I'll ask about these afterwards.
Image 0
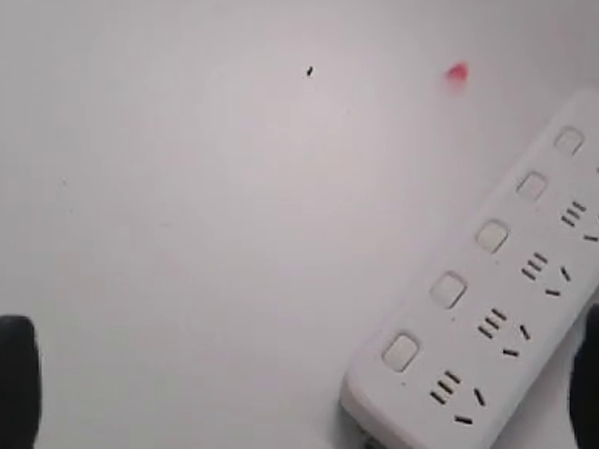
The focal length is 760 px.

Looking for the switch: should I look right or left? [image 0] right
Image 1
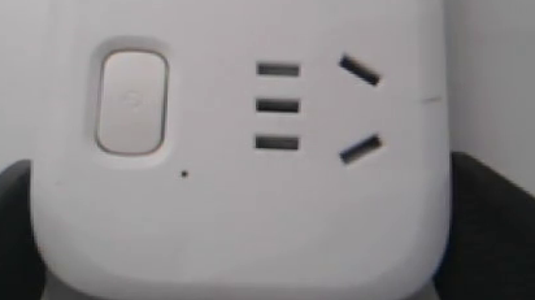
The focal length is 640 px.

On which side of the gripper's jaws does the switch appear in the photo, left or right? left
